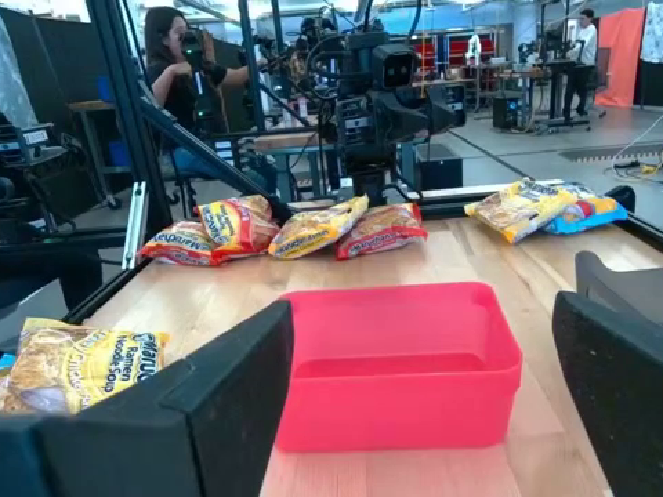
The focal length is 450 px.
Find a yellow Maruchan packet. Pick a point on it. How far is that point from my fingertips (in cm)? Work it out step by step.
Where the fingertips would meet: pixel (415, 326), depth ~ 10.9 cm
Yellow Maruchan packet: pixel (314, 228), depth ~ 61.0 cm
Ahead = object depth - fingertip depth = 61.0 - 10.9 = 50.1 cm
Right of the fingertips ~ -8.8 cm
Down from the fingertips ~ -4.8 cm
Distance = sqrt(ahead**2 + right**2 + down**2) = sqrt(50.1**2 + (-8.8)**2 + (-4.8)**2) = 51.1 cm
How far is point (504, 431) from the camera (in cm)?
29.9
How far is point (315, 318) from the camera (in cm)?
39.3
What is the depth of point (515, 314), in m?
0.456
